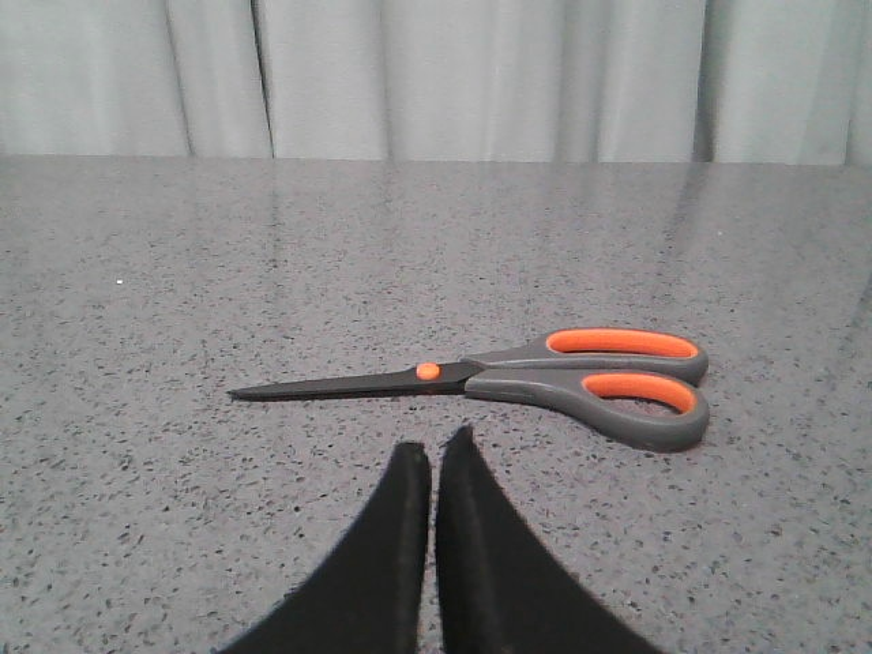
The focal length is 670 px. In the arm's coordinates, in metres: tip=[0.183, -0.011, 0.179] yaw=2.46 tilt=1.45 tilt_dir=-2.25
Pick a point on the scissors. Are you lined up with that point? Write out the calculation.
Scissors: at (545, 382)
Where the gripper would land, going straight down: below the picture
Gap right in the picture ≈ 0.048 m
Gap up in the picture ≈ 0.138 m
Picture right, in the arm's axes = (cos(yaw), sin(yaw)) = (cos(2.46), sin(2.46)) = (-0.777, 0.630)
Picture up, in the arm's axes = (-sin(yaw), cos(yaw)) = (-0.630, -0.777)
Move = gap right · picture right + gap up · picture up = 0.048 · (-0.777, 0.630) + 0.138 · (-0.630, -0.777) = (-0.124, -0.077) m
Goal = tip + move = (0.183, -0.011) + (-0.124, -0.077) = (0.059, -0.088) m
Length of the move = √((-0.124)² + (-0.077)²) = 0.146 m
Lined up (within 0.02 m)? 0.146 ≥ 0.02, so no
